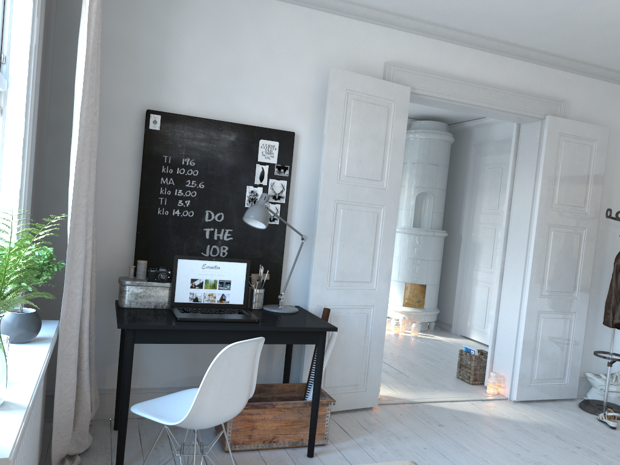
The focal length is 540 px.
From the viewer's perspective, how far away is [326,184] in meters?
3.56

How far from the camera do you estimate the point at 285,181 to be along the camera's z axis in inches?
141

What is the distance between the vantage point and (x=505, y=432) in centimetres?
374

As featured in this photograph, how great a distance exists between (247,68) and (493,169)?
4131mm

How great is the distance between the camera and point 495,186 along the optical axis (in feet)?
21.5

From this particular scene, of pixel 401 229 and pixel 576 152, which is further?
pixel 401 229

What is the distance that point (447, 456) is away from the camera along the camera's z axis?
324cm

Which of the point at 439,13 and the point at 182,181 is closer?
the point at 182,181

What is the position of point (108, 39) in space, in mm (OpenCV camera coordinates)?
(-1194, -1198, 3173)

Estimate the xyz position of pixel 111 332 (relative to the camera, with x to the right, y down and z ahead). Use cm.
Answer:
(-123, 55, 331)

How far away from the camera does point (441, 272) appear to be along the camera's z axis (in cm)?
755

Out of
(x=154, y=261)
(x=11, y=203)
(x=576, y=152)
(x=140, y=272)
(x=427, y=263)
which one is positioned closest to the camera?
(x=11, y=203)

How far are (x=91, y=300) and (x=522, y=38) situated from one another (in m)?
3.47

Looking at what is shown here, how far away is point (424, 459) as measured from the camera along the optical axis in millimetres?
3164

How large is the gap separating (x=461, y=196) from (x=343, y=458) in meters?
4.94

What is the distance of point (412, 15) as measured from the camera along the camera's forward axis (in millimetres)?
3732

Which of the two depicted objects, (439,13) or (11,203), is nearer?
(11,203)

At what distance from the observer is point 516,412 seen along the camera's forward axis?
13.7 feet

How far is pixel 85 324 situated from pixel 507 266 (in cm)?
344

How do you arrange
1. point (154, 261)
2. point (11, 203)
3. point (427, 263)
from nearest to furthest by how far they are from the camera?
point (11, 203) → point (154, 261) → point (427, 263)

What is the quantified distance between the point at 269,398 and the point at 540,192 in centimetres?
268

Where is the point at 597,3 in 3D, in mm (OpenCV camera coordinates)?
(1754, -1456, 3277)

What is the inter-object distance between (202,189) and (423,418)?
87.8 inches
